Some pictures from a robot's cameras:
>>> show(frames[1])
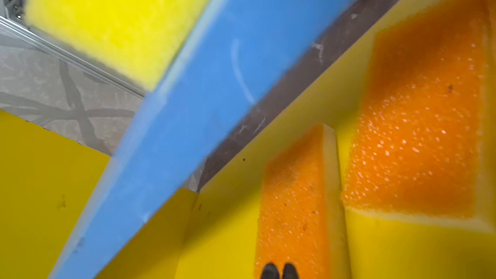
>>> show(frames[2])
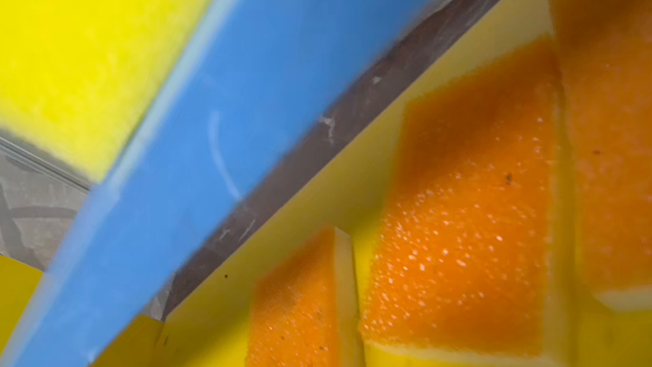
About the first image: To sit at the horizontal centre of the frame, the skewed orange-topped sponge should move left.
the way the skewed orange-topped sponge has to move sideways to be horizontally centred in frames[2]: left.
